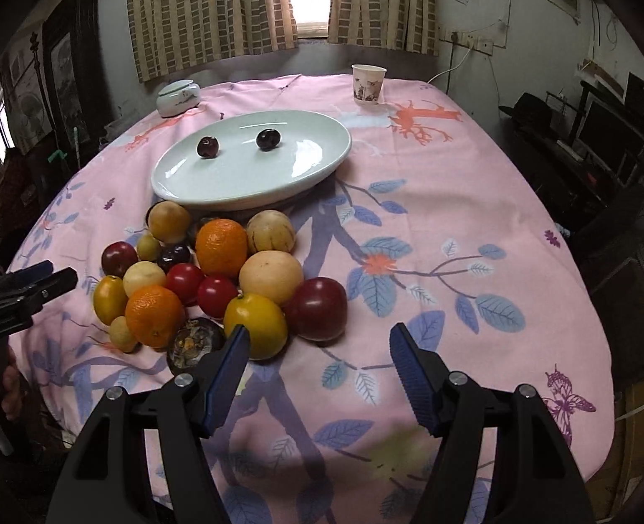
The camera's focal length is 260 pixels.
Which object has the greater depth, pixel (290, 412) or pixel (359, 82)? Answer: pixel (359, 82)
how about pixel (393, 446), is it farther than 5 cm from the camera
Return a boolean. Answer: True
Is pixel (326, 149) out past 50 cm from the camera? Return a boolean. Answer: False
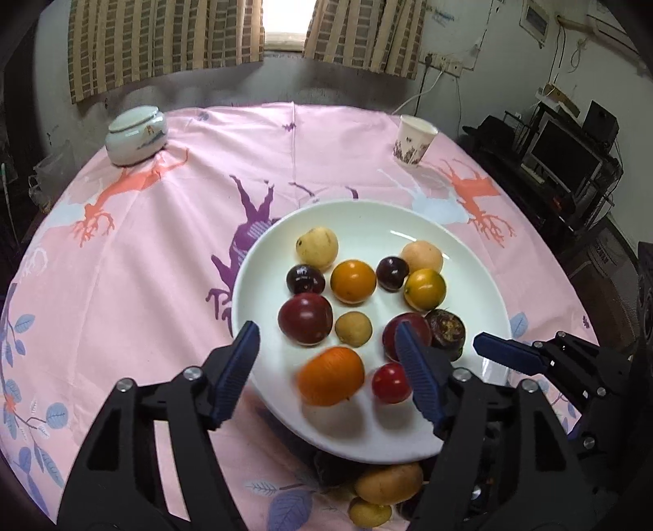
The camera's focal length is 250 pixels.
Which object has the greater depth, pixel (531, 243) or pixel (393, 215)? Answer: pixel (531, 243)
how about pixel (385, 442), is it farther than 30 cm from the camera
Return a boolean. Answer: False
Is pixel (224, 115) out past 40 cm from the camera? Return a boolean. Answer: True
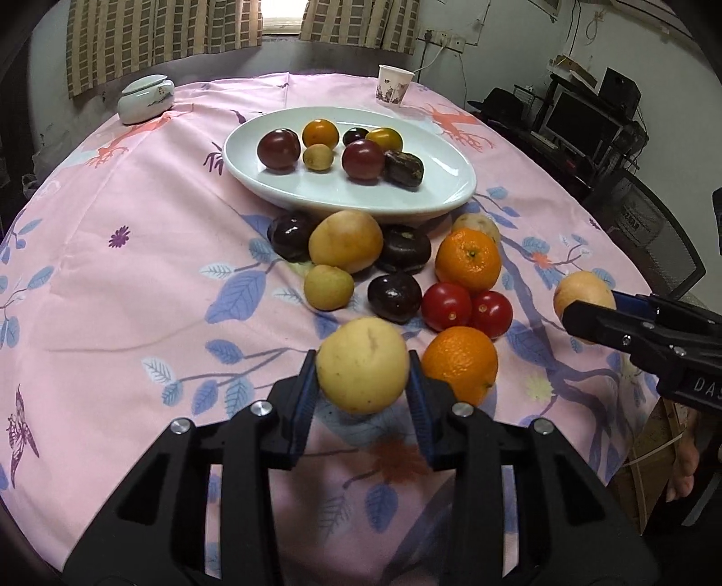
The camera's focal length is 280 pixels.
Which object has the greater depth, pixel (421, 382) or pixel (136, 244)? Answer: pixel (136, 244)
how about pixel (289, 99), is it farther than 20 cm from the camera
Return a boolean. Answer: True
Is pixel (497, 82) out past 200 cm from the camera? Return a boolean. Answer: False
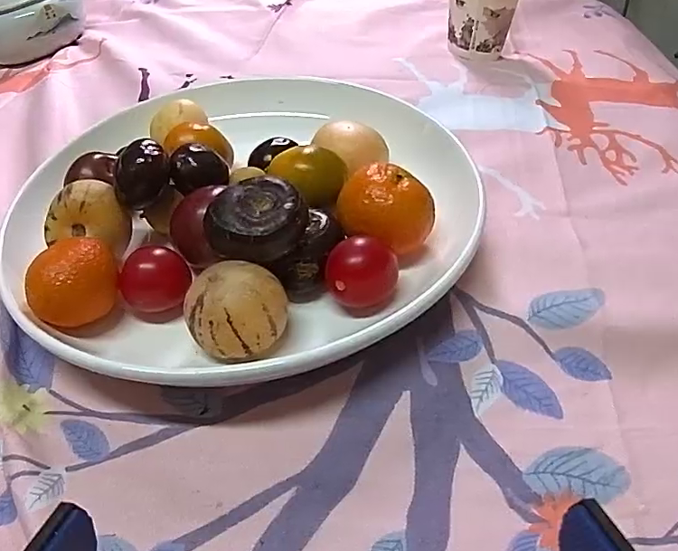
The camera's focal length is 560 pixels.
Which object has the greater depth, pixel (438, 4) or pixel (144, 506)? Answer: pixel (438, 4)
how about pixel (471, 324), is it farther than 20 cm from the camera
Return a boolean. Answer: True
Is pixel (476, 59) out past 26 cm from the camera? Return a boolean. Answer: True
